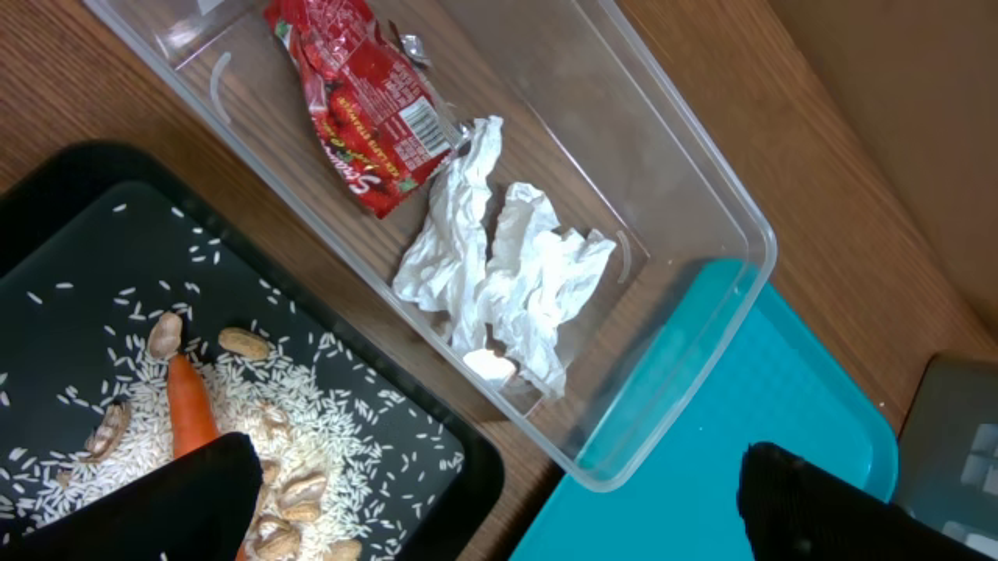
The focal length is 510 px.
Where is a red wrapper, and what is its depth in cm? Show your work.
Pixel: (371, 108)
Endpoints: (311, 120), (405, 57)
Span in the image = √((405 - 311)² + (120 - 57)²) = 113 px
Real span ≈ 6.3 cm
Depth = focal length × real span / span in the image = 510 × 6.3 / 113 = 28.4 cm
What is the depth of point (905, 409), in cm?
50.0
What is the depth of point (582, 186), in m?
0.36
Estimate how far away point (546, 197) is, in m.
0.32
